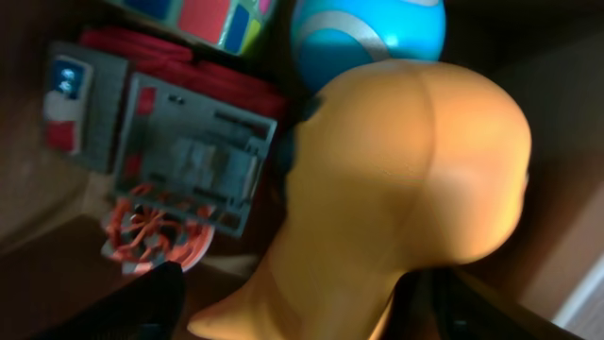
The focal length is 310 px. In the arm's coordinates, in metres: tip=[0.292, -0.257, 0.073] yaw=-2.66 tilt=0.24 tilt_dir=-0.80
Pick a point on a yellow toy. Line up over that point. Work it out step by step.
Yellow toy: at (406, 178)
Spot straight below the gripper: (301, 278)
Error right in the image: about 0.027 m
Error up in the image: about 0.035 m
Image right, in the arm's axes = (cos(yaw), sin(yaw)) = (cos(-2.66), sin(-2.66)) = (-0.886, -0.463)
Image up, in the arm's axes = (-sin(yaw), cos(yaw)) = (0.463, -0.886)
Move = error right * image right + error up * image up = 0.027 * (-0.886, -0.463) + 0.035 * (0.463, -0.886) = (-0.008, -0.044) m
Goal = tip + move = (0.292, -0.257) + (-0.008, -0.044) = (0.284, -0.301) m
Length of the move = sqrt((-0.008)^2 + (-0.044)^2) = 0.045 m
Lined up to begin with (within 0.02 m)? 0.045 >= 0.02, so no
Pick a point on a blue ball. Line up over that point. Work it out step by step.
Blue ball: at (351, 33)
Spot straight below the gripper: (301, 278)
Error right in the image: about 0.014 m
Error up in the image: about 0.076 m
Image right, in the arm's axes = (cos(yaw), sin(yaw)) = (cos(-2.66), sin(-2.66)) = (-0.886, -0.463)
Image up, in the arm's axes = (-sin(yaw), cos(yaw)) = (0.463, -0.886)
Move = error right * image right + error up * image up = 0.014 * (-0.886, -0.463) + 0.076 * (0.463, -0.886) = (0.023, -0.074) m
Goal = tip + move = (0.292, -0.257) + (0.023, -0.074) = (0.315, -0.331) m
Length of the move = sqrt(0.023^2 + (-0.074)^2) = 0.077 m
Lined up to begin with (within 0.02 m)? 0.077 >= 0.02, so no
